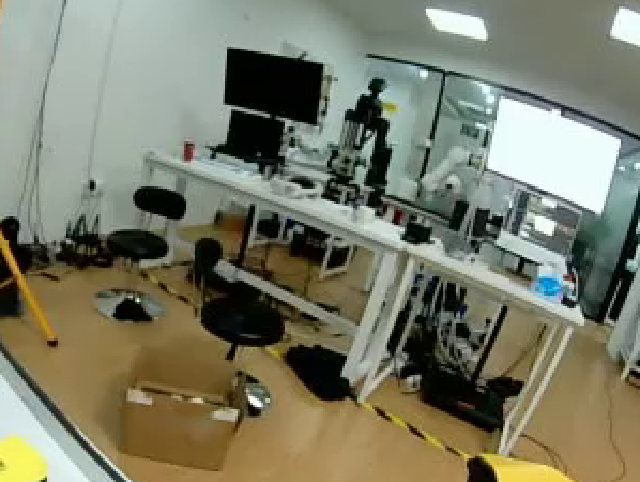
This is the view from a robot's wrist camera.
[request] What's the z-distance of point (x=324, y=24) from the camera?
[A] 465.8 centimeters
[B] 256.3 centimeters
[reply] A
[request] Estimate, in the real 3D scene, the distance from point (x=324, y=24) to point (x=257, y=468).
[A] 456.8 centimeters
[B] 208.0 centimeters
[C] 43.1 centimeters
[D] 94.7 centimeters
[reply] A
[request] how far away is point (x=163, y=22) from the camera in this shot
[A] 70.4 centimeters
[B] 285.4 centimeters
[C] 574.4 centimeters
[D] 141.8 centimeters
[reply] B
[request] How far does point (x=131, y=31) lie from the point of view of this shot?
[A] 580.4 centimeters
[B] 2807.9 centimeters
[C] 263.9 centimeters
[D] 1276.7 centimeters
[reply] C
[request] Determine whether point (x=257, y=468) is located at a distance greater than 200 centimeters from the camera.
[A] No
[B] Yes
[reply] A
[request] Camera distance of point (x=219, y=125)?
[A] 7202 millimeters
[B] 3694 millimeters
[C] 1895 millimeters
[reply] B
